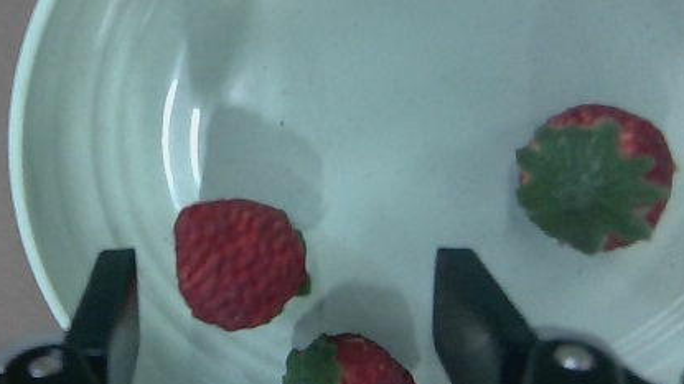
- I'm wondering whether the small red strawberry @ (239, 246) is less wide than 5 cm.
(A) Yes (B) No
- A
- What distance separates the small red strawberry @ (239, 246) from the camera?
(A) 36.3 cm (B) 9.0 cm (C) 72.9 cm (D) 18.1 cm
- D
